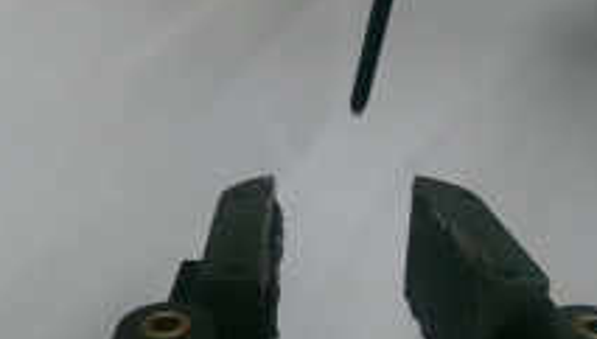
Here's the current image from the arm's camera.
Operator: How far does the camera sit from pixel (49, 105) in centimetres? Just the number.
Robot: 24.0
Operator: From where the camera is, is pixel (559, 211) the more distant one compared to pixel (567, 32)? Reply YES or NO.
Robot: NO.
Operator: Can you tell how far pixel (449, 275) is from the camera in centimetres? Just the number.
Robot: 8.7
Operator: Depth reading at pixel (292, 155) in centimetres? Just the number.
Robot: 24.0
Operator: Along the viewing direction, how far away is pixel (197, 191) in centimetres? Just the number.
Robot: 22.5
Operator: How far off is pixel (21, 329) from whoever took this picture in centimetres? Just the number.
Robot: 18.8
